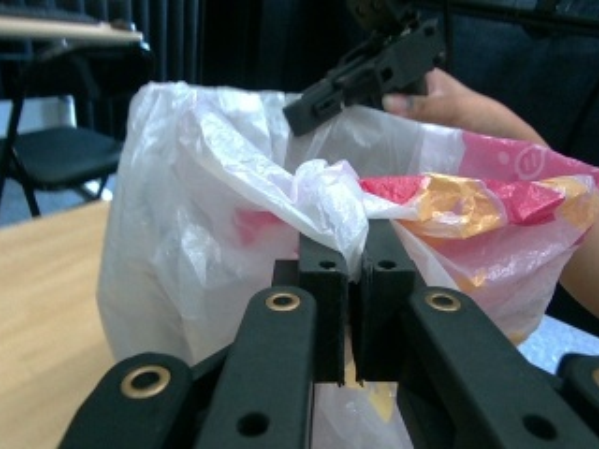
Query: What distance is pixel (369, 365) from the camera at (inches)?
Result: 3.3 in
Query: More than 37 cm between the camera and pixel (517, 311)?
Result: No
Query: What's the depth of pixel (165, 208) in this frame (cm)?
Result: 15.9 cm
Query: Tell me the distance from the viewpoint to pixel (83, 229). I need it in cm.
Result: 59.4 cm
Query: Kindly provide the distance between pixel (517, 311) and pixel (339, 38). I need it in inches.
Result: 66.7 in
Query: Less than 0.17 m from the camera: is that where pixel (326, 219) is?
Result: Yes
